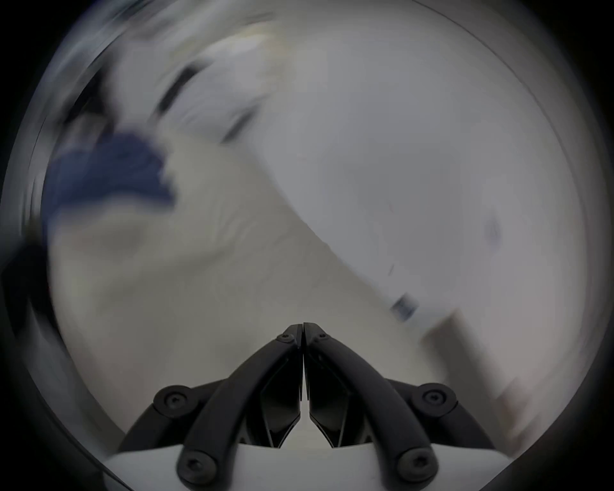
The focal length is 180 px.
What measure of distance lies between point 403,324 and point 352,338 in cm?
66.7

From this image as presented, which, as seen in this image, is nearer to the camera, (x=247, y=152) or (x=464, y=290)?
(x=464, y=290)

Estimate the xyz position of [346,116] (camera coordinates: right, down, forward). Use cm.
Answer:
(26.7, -87.2, 101.2)

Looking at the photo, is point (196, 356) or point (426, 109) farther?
point (426, 109)

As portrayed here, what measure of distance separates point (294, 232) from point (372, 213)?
0.538m

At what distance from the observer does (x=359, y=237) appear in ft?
3.838

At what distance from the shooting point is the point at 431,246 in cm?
103.5

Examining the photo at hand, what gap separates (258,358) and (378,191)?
1.175 metres

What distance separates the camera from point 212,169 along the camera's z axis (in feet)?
2.337

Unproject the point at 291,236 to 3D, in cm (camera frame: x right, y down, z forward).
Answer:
(-7.7, -4.7, 86.6)

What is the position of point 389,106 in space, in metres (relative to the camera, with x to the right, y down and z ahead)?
(0.553, -0.938, 0.903)

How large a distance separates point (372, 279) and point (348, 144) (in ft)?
3.056

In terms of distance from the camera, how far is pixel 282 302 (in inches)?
19.66

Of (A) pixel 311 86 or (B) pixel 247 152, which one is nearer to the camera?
(A) pixel 311 86

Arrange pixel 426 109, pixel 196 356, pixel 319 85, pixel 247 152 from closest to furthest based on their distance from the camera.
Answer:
pixel 196 356 → pixel 426 109 → pixel 319 85 → pixel 247 152

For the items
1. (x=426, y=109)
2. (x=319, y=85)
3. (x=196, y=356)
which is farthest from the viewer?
(x=319, y=85)

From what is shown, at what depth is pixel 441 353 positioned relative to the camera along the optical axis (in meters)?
0.792

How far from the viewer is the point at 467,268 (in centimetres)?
97.4

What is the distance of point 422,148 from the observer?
2.990ft

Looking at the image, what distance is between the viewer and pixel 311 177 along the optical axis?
117.6cm

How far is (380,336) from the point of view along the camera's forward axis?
0.703 m

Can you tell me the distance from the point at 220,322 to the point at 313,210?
1000 millimetres

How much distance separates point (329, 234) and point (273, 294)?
796 mm
